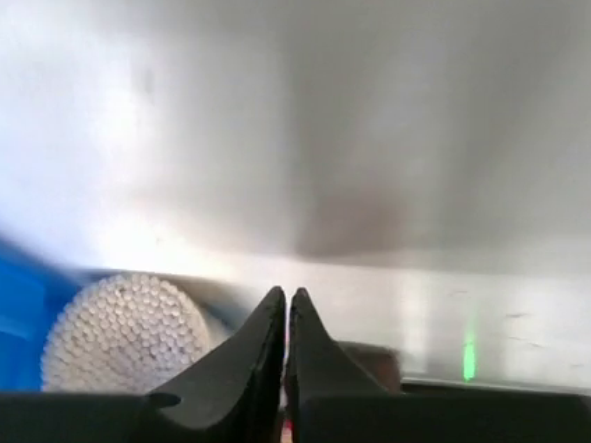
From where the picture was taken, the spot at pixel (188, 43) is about 79 millimetres away.
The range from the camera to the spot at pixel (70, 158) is 118 millimetres.
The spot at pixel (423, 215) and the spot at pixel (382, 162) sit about 25 millimetres from each other.
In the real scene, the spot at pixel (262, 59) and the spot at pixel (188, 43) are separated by 11 millimetres, point to point.
